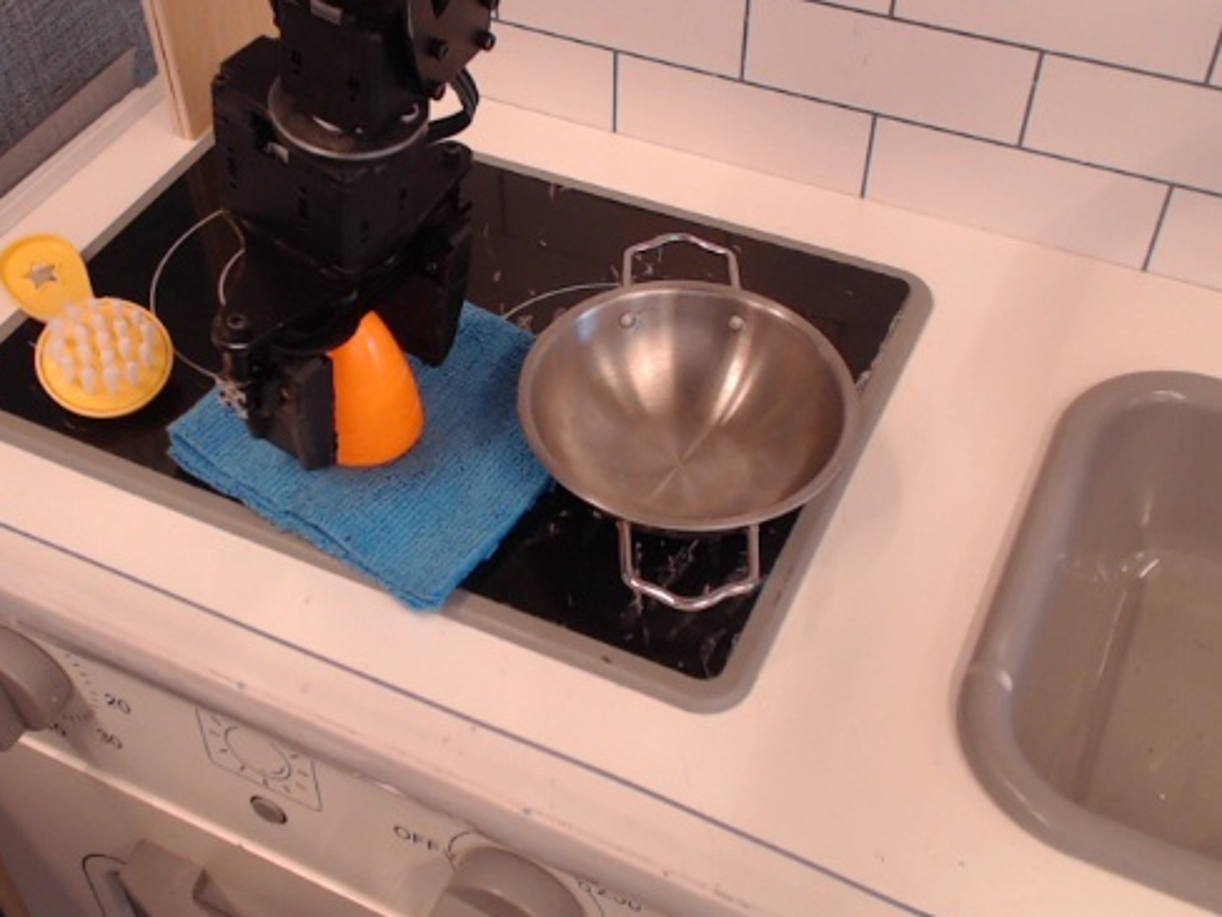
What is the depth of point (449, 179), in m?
0.436
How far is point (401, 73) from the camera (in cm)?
37.0
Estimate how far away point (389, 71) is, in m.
0.363
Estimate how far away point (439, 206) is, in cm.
44.4
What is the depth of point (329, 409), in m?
0.423
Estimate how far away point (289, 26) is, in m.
0.361
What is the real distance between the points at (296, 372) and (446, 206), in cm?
7.6
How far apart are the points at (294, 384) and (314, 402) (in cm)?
1.3
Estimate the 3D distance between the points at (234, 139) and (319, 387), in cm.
6.9
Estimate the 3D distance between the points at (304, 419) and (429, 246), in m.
0.066
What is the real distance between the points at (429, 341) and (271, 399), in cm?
7.2
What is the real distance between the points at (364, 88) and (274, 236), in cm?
6.5
